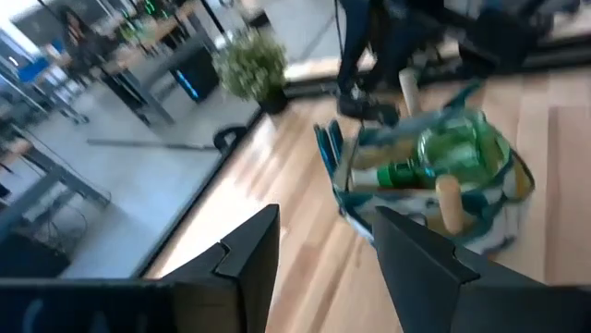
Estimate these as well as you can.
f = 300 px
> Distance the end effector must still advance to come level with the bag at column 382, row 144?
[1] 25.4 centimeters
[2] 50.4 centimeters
[1] 25.4 centimeters
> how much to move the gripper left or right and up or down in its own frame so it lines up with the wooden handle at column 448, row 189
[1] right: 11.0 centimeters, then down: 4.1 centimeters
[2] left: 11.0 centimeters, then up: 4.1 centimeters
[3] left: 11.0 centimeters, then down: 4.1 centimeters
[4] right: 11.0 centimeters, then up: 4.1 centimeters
[1] right: 11.0 centimeters, then down: 4.1 centimeters
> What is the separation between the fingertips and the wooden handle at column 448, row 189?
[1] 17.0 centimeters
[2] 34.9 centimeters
[1] 17.0 centimeters
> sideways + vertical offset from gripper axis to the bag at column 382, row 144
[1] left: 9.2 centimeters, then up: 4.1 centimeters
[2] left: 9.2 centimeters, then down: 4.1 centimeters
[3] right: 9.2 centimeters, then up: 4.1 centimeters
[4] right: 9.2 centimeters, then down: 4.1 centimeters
[4] right: 9.2 centimeters, then down: 4.1 centimeters
